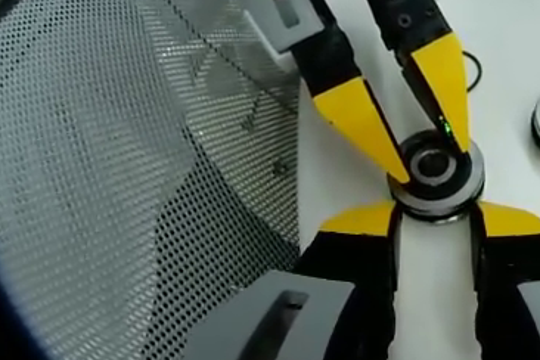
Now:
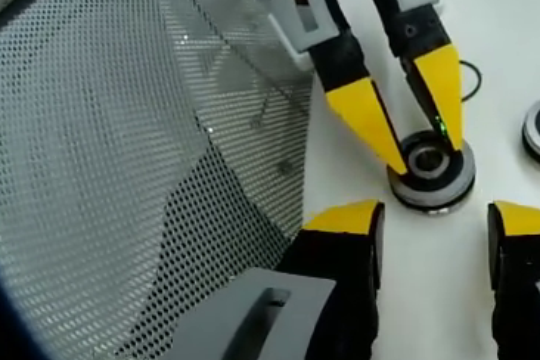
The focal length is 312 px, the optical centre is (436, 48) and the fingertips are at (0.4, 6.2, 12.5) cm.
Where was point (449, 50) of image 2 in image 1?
[450, 41]
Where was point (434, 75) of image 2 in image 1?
[434, 70]
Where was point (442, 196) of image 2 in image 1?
[451, 203]
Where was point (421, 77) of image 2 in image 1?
[419, 72]
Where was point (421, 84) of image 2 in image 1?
[420, 80]
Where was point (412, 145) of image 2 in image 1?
[413, 147]
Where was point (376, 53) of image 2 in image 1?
[368, 48]
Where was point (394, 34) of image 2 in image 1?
[387, 25]
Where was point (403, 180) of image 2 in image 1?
[406, 189]
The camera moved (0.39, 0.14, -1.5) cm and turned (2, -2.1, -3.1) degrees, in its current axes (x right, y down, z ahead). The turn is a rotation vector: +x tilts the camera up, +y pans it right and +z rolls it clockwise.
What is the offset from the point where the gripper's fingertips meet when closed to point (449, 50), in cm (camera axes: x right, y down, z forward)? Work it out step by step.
In image 1: (450, 41)
Lens distortion: too large to triangulate
Depth ≈ 14.2 cm
Right of the camera = (x - centre x) · depth / focal length = (449 - 436) · 14.2 / 312 = 0.6 cm
Down from the camera = (y - centre y) · depth / focal length = (50 - 48) · 14.2 / 312 = 0.1 cm
Offset = (right, down, depth) - fingertips = (0.6, 0.1, 14.2) - (0.4, 6.2, 12.5) = (0.2, -6.1, 1.7) cm
Between the fingers? no
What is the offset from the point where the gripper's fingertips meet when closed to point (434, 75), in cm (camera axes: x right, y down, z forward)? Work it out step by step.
In image 1: (434, 70)
Lens distortion: small
Without the rotation = (434, 70) rotated by (-2, 2.1, 3.1) degrees = (444, 81)
Disparity in x = 444 - 434 = 10 px
Pixels from centre = 444 - 436 = 8 px
Depth = (focal length · move right - pixels from centre · move ahead) / disparity = (312 · 0.39 - 8 · (-1.5)) / 10 = (121.68 - (-12)) / 10 = 133.68 / 10 = 13.4 cm
Right of the camera = (x - centre x) · depth / focal length = (434 - 436) · 13.4 / 312 = -0.1 cm
Down from the camera = (y - centre y) · depth / focal length = (75 - 48) · 13.4 / 312 = 1.2 cm
Offset = (right, down, depth) - fingertips = (-0.1, 1.2, 13.4) - (0.4, 6.2, 12.5) = (-0.5, -5.0, 0.9) cm
Between the fingers? no
